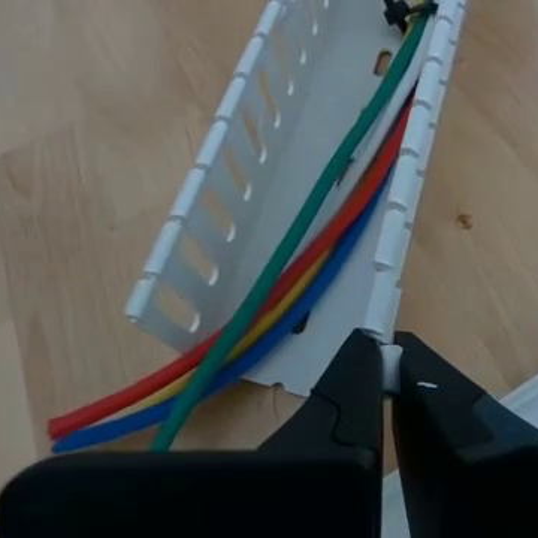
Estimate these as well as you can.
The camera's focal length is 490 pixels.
Based on the hand-eye camera, up or down to aim at the duct seen at (301, 196)? Return JSON. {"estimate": "up"}
Determine whether the duct seen at (301, 196) is positioned to the right of the gripper in the frame. Return JSON. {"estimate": false}
If we only count the gripper's forward direction, how far is the duct seen at (301, 196) from the fingertips (cm)? Return JSON. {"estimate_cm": 5.4}
